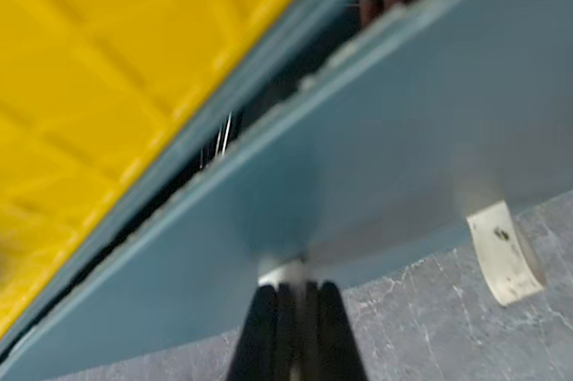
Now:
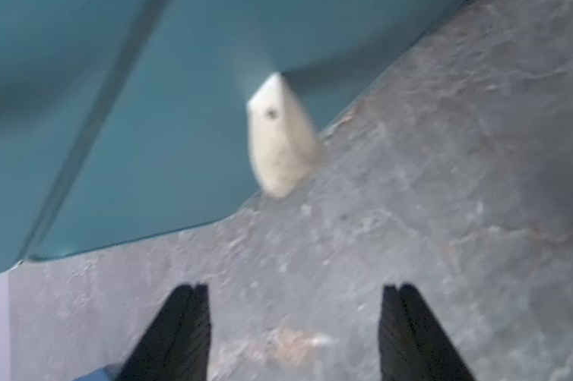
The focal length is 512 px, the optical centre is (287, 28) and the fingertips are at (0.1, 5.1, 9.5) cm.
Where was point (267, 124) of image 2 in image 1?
[497, 242]
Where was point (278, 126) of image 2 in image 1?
[511, 247]
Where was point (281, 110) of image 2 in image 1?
[512, 234]
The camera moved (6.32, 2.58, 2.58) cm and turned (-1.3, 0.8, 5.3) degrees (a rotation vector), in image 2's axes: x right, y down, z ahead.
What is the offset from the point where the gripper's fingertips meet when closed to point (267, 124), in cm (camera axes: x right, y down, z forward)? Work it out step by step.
Match in image 1: (497, 242)
Lens distortion: small
Corrected for the turn = (497, 242) rotated by (1.3, -0.8, -5.3) degrees = (505, 208)
Shift in x = 505 - 267 = 238 px
Pixels from centre = 505 - 287 = 218 px
Depth = (focal length * move right - pixels from centre * move ahead) / shift = (512 * 6.32 - 218 * 2.58) / 238 = (3235.84 - 562.44) / 238 = 2673.4 / 238 = 11.2 cm
Right of the camera = (x - centre x) * depth / focal length = (267 - 287) * 11.2 / 512 = -0.4 cm
Down from the camera = (y - centre y) * depth / focal length = (124 - 28) * 11.2 / 512 = 2.1 cm
From the fingertips = (right, down, depth) - fingertips = (-0.4, 2.1, 11.2) - (0.1, 5.1, 9.5) = (-0.5, -3.0, 1.7) cm
Between the fingers? no
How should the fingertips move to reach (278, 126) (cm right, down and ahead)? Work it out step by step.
Match in image 1: (511, 247)
Lens distortion: small
Corrected for the turn = (511, 247) rotated by (1.3, -0.8, -5.3) degrees = (519, 211)
Shift in x = 519 - 278 = 241 px
Pixels from centre = 519 - 287 = 232 px
Depth = (focal length * move right - pixels from centre * move ahead) / shift = (512 * 6.32 - 232 * 2.58) / 241 = (3235.84 - 598.56) / 241 = 2637.28 / 241 = 10.9 cm
Right of the camera = (x - centre x) * depth / focal length = (278 - 287) * 10.9 / 512 = -0.2 cm
Down from the camera = (y - centre y) * depth / focal length = (126 - 28) * 10.9 / 512 = 2.1 cm
From the fingertips = (right, down, depth) - fingertips = (-0.2, 2.1, 10.9) - (0.1, 5.1, 9.5) = (-0.3, -3.0, 1.4) cm
Between the fingers? no
